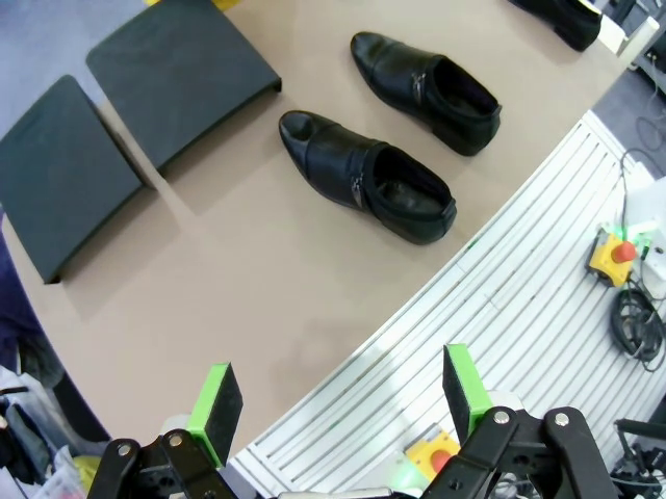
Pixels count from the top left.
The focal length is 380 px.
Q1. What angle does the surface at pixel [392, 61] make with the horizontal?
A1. Around 33°

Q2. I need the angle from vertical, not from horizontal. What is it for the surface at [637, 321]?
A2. Around 79°

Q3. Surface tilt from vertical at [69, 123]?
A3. Around 77°

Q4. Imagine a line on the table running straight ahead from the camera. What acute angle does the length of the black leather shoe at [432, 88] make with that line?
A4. Around 47°

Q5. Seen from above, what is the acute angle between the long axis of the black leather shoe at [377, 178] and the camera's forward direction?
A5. Around 52°

